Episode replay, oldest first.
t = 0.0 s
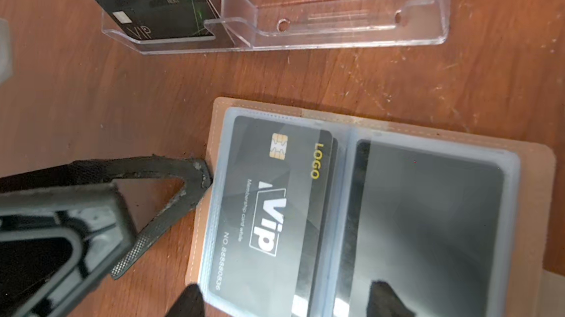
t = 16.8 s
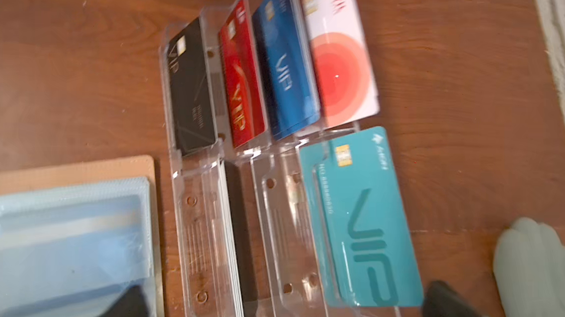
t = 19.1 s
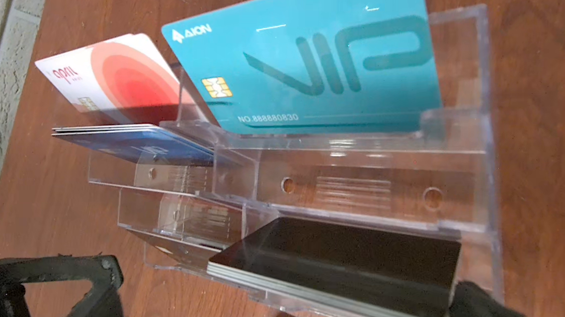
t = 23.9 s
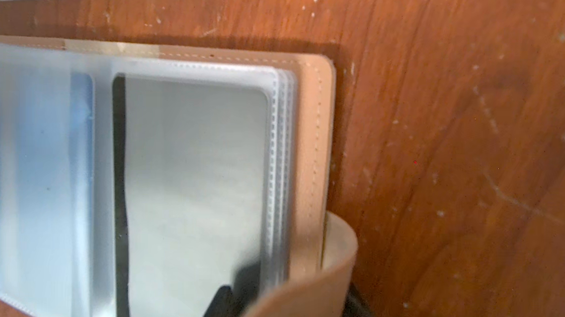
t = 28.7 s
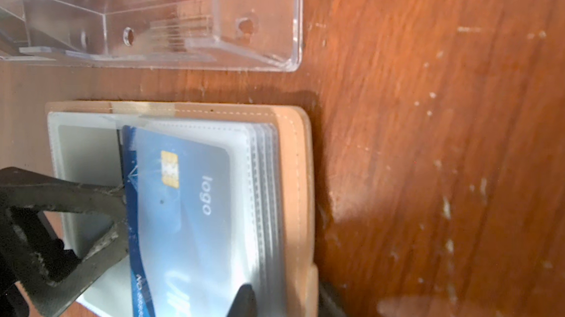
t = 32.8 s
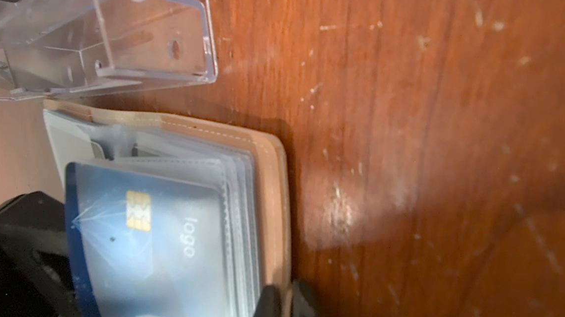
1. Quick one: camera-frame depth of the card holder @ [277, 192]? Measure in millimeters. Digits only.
89
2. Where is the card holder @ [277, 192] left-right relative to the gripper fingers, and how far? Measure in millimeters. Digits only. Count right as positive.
-1
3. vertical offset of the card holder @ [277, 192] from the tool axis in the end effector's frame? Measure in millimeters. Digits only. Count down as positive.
-29
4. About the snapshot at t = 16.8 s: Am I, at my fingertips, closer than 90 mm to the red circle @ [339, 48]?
no
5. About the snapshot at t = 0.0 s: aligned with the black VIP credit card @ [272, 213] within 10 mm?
no
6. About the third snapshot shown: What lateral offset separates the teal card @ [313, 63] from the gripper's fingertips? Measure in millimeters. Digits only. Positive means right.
+10
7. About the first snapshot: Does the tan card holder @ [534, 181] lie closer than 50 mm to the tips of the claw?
no
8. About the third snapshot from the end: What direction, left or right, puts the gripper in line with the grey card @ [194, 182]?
left
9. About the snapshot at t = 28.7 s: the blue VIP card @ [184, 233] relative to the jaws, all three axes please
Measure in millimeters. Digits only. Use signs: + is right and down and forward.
-32, -5, +20
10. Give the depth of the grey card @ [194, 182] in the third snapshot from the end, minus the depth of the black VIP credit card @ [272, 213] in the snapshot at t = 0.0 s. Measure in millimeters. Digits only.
-65
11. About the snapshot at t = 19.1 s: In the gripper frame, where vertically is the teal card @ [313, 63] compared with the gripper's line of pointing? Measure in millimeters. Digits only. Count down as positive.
-54
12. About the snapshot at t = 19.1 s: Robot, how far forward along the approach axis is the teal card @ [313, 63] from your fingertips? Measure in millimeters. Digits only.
33
